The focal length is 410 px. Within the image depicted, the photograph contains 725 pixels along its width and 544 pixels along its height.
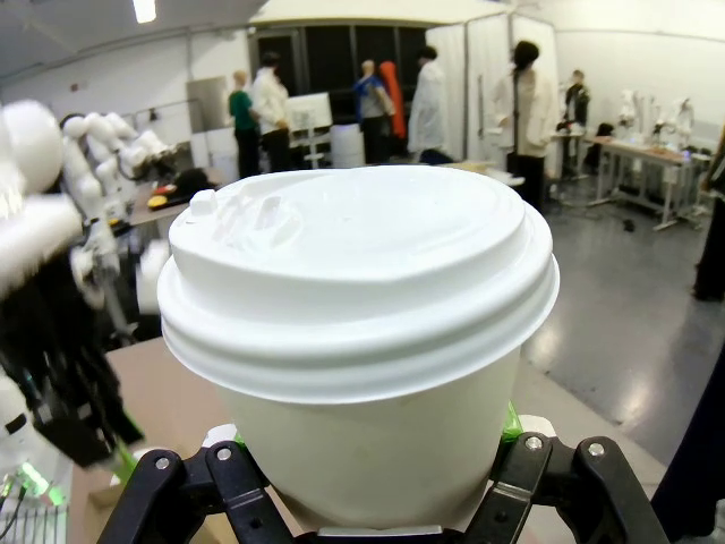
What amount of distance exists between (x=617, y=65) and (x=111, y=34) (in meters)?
6.845

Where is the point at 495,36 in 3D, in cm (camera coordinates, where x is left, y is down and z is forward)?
(-155.2, -286.2, 406.9)

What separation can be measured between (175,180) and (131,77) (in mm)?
4419

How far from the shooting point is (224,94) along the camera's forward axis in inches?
223.28

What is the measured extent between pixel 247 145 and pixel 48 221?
15.343ft

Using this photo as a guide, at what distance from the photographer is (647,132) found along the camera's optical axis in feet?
13.126

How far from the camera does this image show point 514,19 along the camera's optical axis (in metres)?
3.778

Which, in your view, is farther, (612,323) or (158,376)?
(612,323)

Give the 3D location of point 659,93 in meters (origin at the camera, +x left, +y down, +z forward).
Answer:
(-3.779, -2.394, 3.881)

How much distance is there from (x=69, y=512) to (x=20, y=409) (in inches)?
10.99

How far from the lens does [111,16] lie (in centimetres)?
341.8

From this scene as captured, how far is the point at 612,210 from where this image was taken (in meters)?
4.178

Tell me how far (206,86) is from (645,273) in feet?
20.031

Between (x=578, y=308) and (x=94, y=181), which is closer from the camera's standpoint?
(x=94, y=181)

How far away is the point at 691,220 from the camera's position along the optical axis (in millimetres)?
3645

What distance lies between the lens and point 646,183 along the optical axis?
413.9 centimetres

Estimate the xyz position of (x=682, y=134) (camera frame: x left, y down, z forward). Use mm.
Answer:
(-3556, -1640, 3391)

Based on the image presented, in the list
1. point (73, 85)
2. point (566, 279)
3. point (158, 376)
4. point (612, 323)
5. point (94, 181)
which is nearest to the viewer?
point (158, 376)

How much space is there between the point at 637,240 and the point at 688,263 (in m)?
0.602

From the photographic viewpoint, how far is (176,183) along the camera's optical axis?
1.984 metres

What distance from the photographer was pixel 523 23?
3843 millimetres

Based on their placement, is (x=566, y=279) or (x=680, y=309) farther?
(x=566, y=279)

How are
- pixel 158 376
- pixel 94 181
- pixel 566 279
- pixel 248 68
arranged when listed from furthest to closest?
1. pixel 248 68
2. pixel 566 279
3. pixel 94 181
4. pixel 158 376
